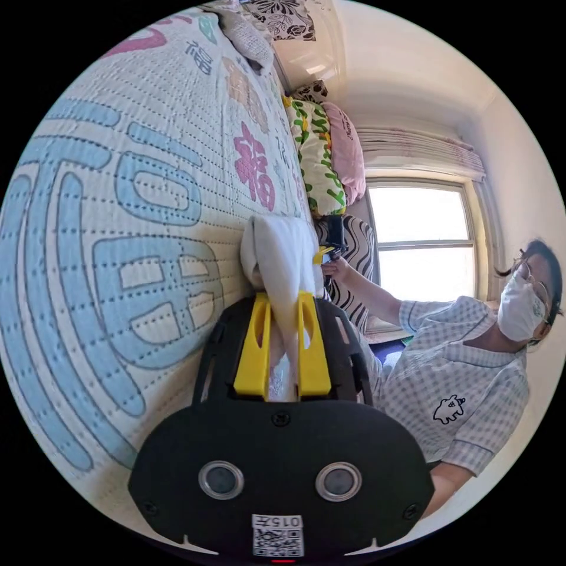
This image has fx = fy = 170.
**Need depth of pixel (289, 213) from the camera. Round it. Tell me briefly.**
32 centimetres from the camera.

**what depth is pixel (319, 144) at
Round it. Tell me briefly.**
Approximately 77 centimetres.

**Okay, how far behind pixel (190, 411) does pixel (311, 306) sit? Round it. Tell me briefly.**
6 centimetres behind.

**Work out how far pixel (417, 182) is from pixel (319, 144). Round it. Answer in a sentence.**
They're about 139 centimetres apart.

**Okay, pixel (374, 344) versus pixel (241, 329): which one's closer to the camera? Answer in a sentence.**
That's pixel (241, 329).

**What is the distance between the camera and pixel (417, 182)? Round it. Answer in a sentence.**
That's 126 centimetres.

